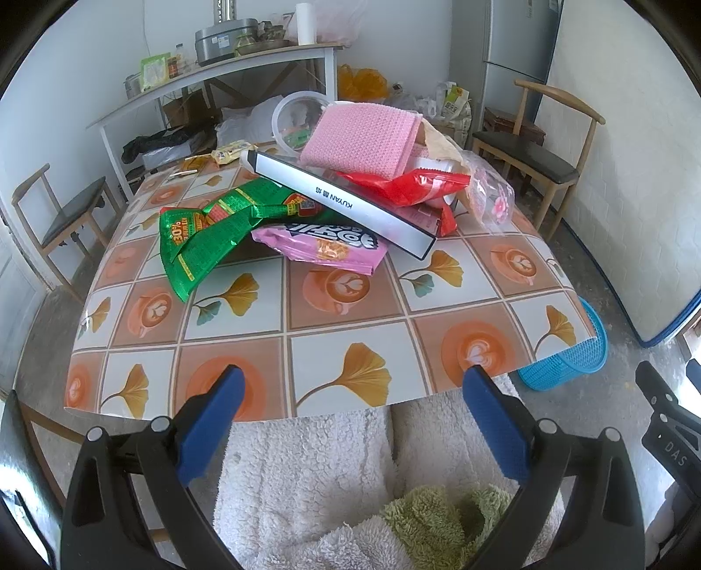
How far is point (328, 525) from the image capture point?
137 mm

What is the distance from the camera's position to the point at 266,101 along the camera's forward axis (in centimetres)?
116.4

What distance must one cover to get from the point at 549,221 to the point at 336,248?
1.467 metres

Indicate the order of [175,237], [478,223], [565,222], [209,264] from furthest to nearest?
[565,222], [478,223], [175,237], [209,264]

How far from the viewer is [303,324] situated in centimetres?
21.2

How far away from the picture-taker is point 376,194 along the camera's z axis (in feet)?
0.705

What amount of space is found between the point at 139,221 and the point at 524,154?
3.652 ft

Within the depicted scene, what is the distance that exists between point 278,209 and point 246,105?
5.914 ft

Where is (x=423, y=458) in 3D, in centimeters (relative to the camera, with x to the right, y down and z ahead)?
(6.2, 13.8, 19.0)

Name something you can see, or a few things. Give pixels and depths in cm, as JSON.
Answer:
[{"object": "pink textured cloth", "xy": [364, 143], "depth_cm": 21.9}, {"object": "pink snack bag", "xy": [327, 246], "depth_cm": 19.9}, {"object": "worktop", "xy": [307, 325], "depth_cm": 21.1}, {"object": "red wrapper", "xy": [410, 187], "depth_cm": 19.2}, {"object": "long white box", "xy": [346, 202], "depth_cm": 21.4}, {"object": "green snack wrapper", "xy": [197, 237], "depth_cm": 23.2}]

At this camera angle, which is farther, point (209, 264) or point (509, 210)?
point (509, 210)

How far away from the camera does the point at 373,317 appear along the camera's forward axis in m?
0.216

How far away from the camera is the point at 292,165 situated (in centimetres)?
21.5

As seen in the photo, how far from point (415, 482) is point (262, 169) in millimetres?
307

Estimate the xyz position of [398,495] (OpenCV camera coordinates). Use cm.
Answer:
(4.0, 16.2, 17.1)

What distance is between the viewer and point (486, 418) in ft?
0.274

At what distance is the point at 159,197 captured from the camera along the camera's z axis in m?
0.392

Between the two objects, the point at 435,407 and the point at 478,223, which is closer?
the point at 435,407
